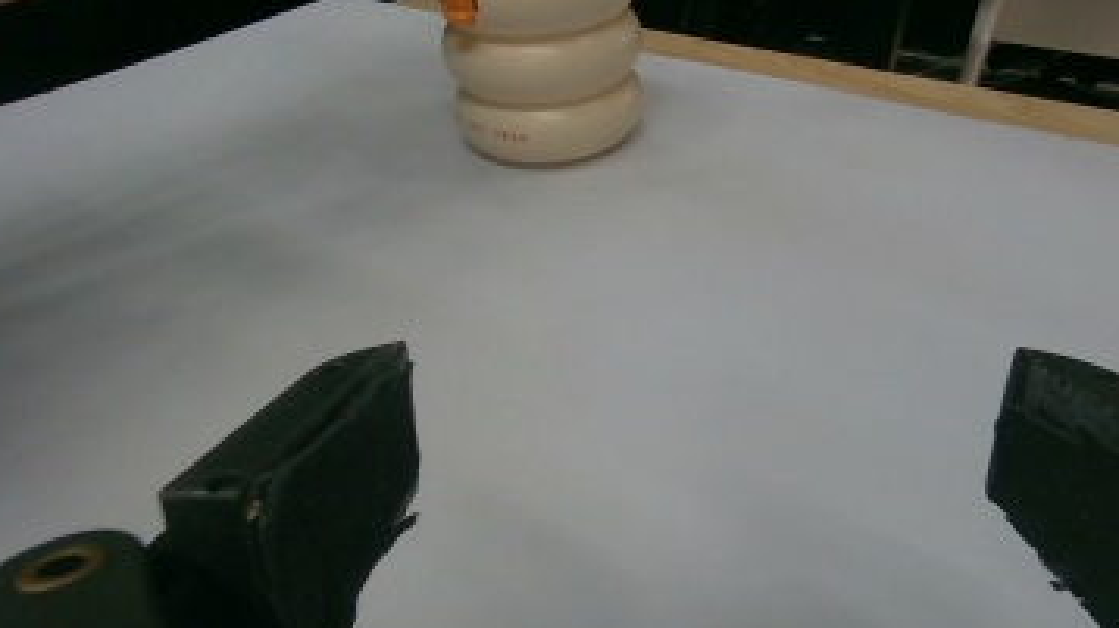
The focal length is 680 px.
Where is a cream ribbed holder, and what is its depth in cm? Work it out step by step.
Pixel: (539, 39)
Opposite edges: (448, 67), (632, 67)
Apparent span = 632 - 448 = 184 px
Physical span ~ 9.0 cm
Depth = focal length * physical span / apparent span = 680 * 9.0 / 184 = 33.3 cm
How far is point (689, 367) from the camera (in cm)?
23.9
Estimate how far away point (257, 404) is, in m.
0.235
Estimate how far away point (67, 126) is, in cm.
41.8
